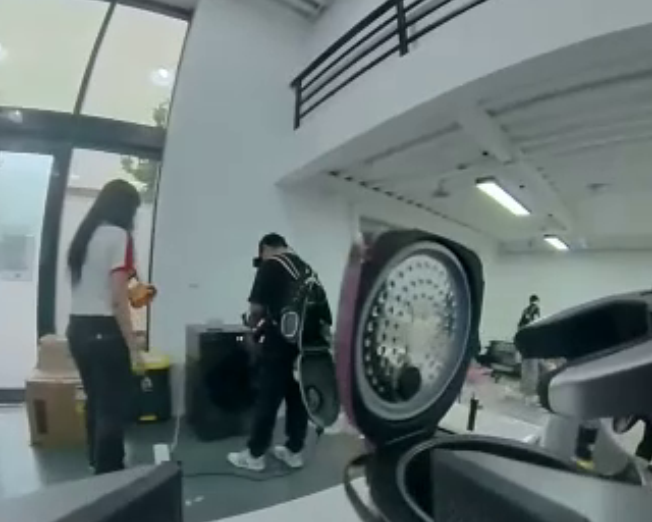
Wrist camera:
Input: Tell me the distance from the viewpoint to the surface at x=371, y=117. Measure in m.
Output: roughly 2.208 metres
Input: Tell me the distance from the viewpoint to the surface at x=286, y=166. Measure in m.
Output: roughly 3.173 metres
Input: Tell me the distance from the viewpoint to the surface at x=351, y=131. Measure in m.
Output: roughly 2.386 metres
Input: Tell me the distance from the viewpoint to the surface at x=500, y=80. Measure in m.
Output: roughly 1.491 metres
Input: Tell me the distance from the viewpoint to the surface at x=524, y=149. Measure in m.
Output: roughly 2.566 metres
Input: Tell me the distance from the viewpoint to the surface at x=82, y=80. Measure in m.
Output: roughly 2.372 metres
